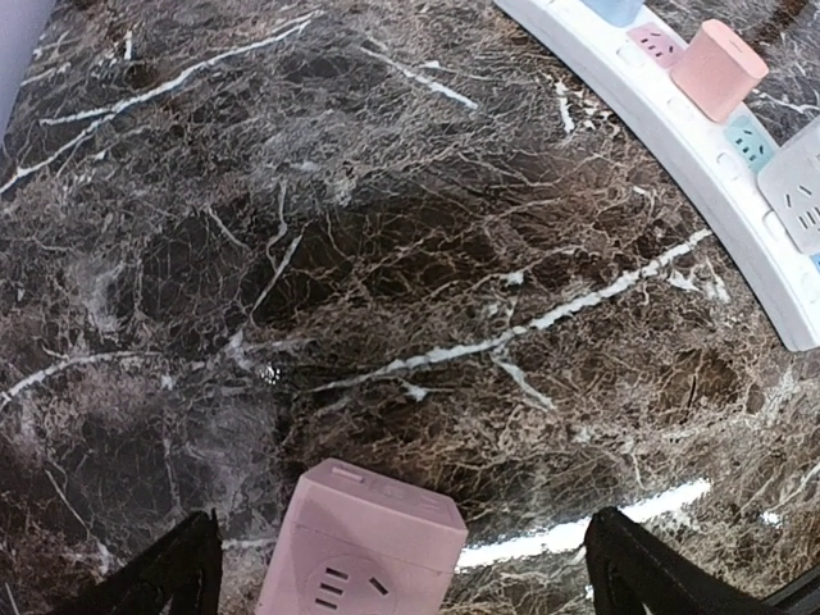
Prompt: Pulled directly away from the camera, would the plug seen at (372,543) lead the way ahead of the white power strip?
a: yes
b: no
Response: b

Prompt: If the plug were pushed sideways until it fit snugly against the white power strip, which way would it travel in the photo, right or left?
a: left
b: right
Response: b

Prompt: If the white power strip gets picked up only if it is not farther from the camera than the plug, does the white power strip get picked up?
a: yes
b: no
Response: b

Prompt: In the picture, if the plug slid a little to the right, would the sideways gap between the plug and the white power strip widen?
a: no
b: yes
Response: a

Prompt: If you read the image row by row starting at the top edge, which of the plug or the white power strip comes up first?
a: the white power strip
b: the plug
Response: a

